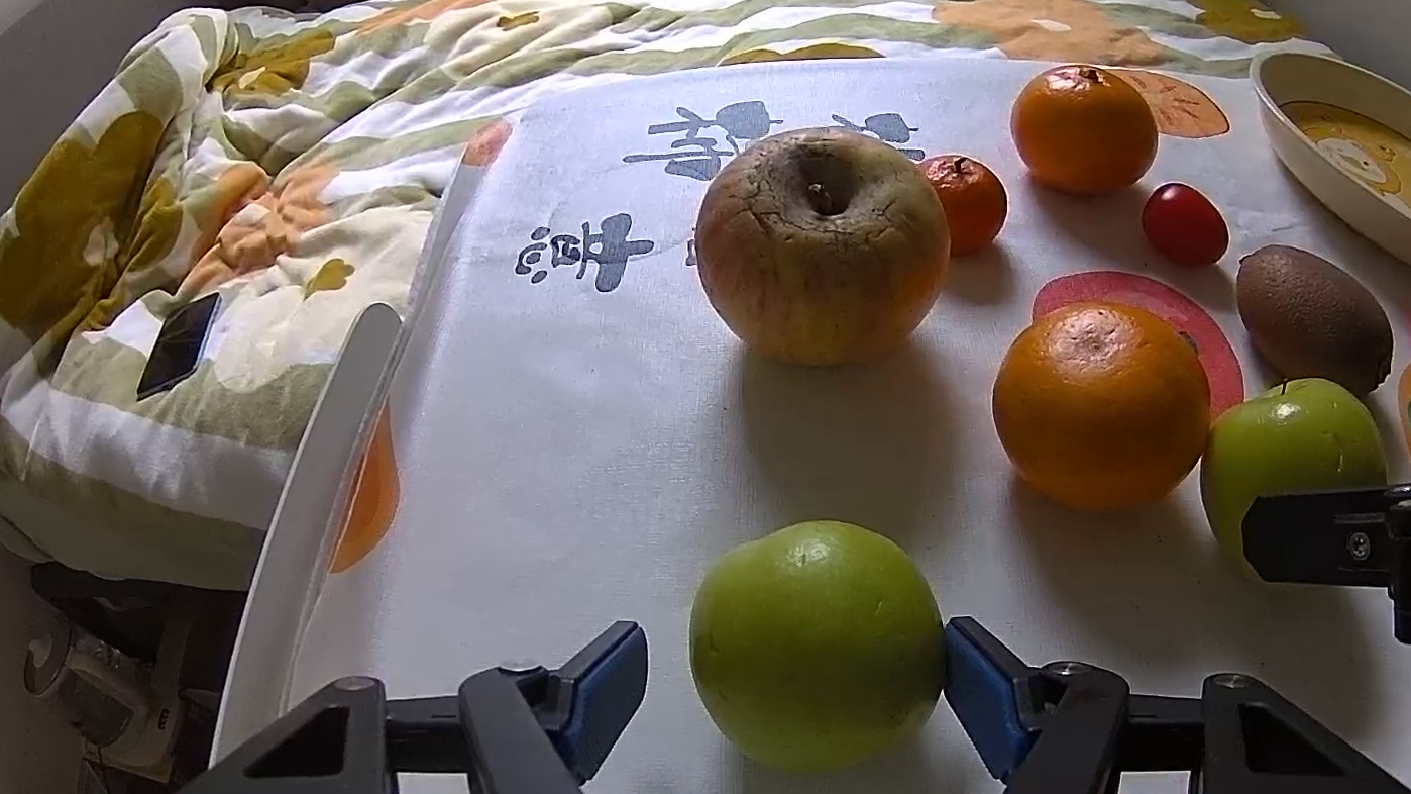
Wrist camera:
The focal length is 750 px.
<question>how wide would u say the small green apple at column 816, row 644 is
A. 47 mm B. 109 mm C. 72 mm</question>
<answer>A</answer>
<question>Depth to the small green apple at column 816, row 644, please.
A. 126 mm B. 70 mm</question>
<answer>A</answer>
